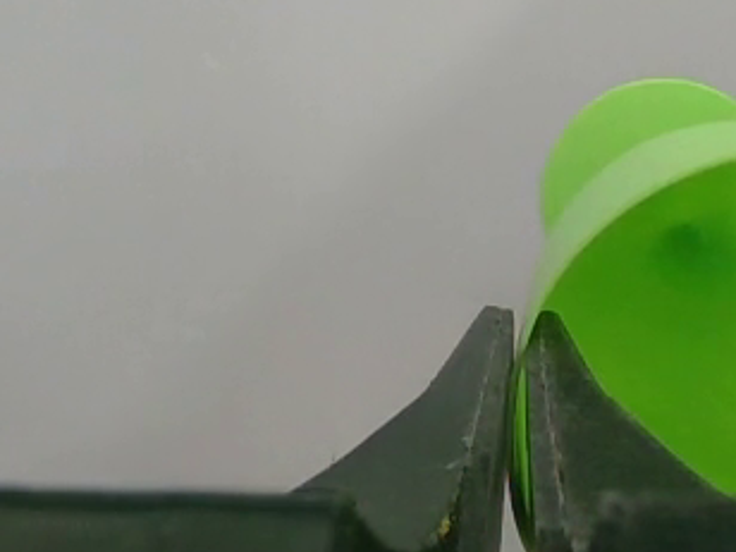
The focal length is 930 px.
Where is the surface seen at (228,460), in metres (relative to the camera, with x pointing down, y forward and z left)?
(0.093, 0.500, 0.069)

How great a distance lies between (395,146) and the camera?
45.7cm

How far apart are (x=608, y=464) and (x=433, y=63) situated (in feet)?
1.25

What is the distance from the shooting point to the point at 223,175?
45.9 cm

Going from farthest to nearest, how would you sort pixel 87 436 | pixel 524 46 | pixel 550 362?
pixel 87 436 → pixel 524 46 → pixel 550 362

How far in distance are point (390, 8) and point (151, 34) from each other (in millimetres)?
110

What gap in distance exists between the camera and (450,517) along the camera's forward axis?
0.235 ft

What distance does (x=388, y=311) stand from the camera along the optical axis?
481 millimetres

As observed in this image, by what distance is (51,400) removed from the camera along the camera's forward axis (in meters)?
0.49

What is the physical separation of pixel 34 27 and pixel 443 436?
1.308 feet

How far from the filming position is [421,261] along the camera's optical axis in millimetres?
474

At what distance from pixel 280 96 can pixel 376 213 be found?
0.238ft

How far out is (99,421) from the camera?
492mm

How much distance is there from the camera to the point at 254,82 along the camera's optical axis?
448 mm

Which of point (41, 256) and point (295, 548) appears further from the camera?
point (41, 256)

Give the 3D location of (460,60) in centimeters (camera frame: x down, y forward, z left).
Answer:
(-10.5, 44.7, -4.5)

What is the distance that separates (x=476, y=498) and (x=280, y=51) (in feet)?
1.27

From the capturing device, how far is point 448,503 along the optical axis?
0.250 feet

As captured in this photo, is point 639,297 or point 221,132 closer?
point 639,297

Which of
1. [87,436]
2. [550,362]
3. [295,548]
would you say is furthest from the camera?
[87,436]

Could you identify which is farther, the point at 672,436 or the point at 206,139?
the point at 206,139

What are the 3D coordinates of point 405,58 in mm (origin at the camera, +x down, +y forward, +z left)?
(-105, 446, -18)
